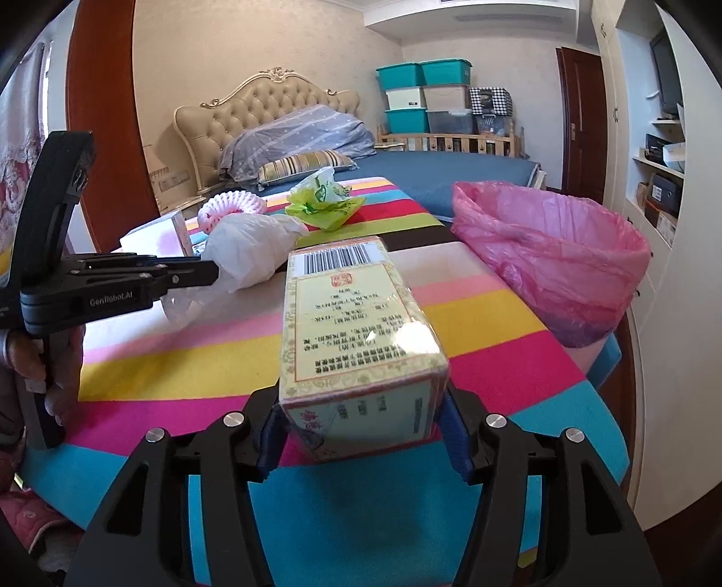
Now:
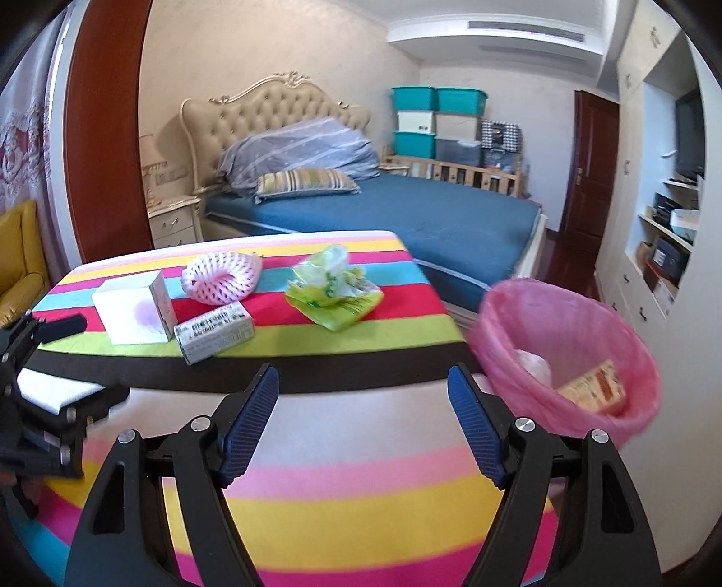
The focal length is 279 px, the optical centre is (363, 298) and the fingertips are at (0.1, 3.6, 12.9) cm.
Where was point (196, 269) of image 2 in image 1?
[210, 206]
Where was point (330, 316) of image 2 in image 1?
[324, 219]
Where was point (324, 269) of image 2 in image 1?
[315, 180]
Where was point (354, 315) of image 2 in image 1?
[344, 214]
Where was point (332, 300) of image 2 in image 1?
[323, 205]
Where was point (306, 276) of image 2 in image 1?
[299, 187]
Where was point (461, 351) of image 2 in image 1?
[440, 230]
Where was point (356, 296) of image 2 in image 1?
[344, 200]
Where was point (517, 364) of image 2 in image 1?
[490, 222]
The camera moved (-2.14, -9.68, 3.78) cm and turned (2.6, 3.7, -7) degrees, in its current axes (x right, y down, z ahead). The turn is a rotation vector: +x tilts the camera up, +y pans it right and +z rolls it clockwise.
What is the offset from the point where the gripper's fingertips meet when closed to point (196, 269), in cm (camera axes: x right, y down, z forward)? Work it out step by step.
In image 1: (210, 206)
Lens distortion: too large to triangulate
Depth ~ 25.9 cm
Right of the camera ~ -17.8 cm
Down from the camera ~ -3.1 cm
Offset = (right, down, depth) - fingertips = (-17.8, -3.1, 25.9) - (0.1, 3.6, 12.9) = (-17.9, -6.7, 13.0) cm
Between the fingers? no
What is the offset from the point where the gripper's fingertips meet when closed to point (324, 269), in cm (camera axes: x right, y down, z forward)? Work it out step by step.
In image 1: (315, 180)
Lens distortion: too large to triangulate
Depth ~ 24.7 cm
Right of the camera = (x - centre x) * depth / focal length = (324 - 363) * 24.7 / 279 = -3.5 cm
Down from the camera = (y - centre y) * depth / focal length = (269 - 298) * 24.7 / 279 = -2.6 cm
Offset = (right, down, depth) - fingertips = (-3.5, -2.6, 24.7) - (0.1, 3.6, 12.9) = (-3.6, -6.2, 11.8) cm
Between the fingers? no
